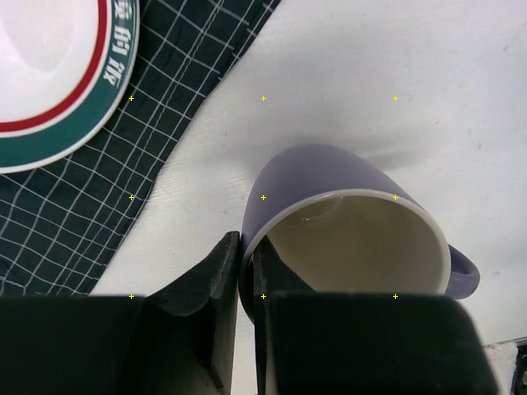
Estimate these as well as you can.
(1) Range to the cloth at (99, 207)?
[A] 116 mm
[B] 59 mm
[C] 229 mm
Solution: C
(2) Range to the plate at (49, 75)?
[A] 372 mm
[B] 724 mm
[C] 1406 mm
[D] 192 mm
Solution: D
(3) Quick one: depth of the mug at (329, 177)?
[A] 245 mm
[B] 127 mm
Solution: B
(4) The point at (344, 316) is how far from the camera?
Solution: 32 mm
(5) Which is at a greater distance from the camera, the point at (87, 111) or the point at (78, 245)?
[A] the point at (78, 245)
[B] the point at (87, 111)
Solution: A
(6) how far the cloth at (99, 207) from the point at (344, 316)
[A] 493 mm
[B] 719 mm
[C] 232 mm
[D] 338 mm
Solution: C
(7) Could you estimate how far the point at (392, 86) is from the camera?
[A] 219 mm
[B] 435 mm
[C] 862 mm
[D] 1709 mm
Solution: A
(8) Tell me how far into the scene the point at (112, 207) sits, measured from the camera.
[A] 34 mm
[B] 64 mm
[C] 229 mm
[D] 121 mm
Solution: C
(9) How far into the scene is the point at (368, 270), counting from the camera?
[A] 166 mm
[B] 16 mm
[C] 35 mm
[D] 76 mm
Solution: A
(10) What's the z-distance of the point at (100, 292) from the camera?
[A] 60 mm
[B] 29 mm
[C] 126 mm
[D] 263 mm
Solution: D
